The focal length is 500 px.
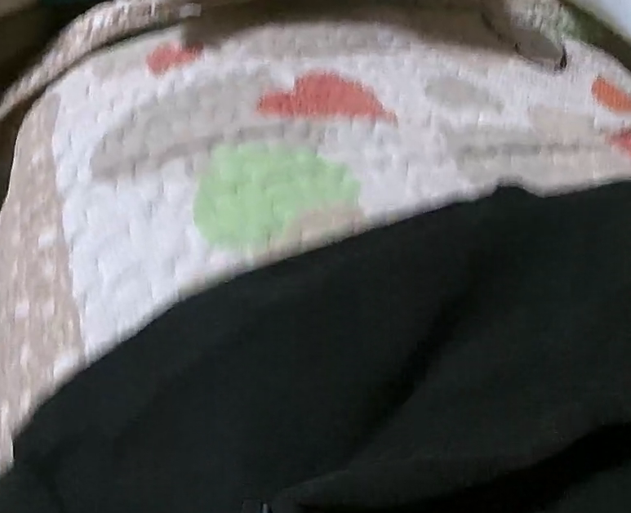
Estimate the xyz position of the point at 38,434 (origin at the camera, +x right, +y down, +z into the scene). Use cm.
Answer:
(-10.0, 6.0, 15.2)

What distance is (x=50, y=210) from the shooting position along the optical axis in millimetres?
270

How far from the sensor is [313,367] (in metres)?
0.177

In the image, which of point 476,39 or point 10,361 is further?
point 476,39

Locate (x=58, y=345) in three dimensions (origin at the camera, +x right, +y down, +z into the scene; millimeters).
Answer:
(-120, 37, 210)

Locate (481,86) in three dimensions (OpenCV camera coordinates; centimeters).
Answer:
(14.6, -15.8, 41.6)

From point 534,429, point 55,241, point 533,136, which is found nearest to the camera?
point 534,429

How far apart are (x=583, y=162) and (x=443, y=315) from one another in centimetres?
25.9

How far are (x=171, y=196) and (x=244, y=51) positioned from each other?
0.583 feet

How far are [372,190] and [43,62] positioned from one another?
31.0 centimetres

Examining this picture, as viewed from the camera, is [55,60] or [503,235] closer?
[503,235]

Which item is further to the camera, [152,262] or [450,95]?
[450,95]

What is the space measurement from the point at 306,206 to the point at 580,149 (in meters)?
0.260

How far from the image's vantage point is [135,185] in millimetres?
273

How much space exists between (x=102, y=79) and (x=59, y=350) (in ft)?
0.797

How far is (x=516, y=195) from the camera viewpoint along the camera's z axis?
0.893ft

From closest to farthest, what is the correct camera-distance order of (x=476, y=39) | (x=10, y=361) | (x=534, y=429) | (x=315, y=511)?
(x=315, y=511)
(x=534, y=429)
(x=10, y=361)
(x=476, y=39)

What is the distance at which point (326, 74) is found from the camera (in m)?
0.379

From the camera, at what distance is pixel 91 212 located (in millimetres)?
260

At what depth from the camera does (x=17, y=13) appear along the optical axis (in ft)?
1.190

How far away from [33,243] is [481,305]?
240 millimetres

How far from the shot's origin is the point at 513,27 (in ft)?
1.644

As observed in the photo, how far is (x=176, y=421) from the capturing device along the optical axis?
0.521 ft
